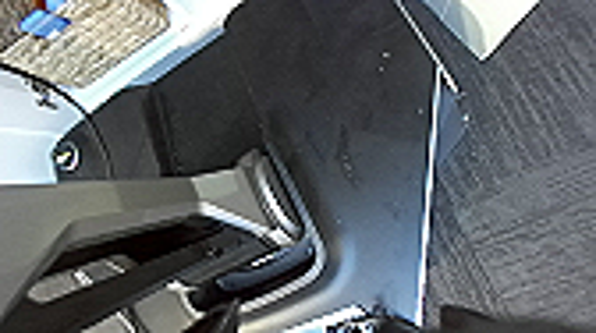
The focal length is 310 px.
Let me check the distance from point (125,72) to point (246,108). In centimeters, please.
46.2 cm
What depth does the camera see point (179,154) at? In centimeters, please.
52.6 cm
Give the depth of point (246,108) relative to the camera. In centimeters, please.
49.3 cm
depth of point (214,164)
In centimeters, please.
49.4 cm
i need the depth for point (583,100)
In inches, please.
22.0 in
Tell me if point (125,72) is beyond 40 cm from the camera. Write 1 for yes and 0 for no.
1
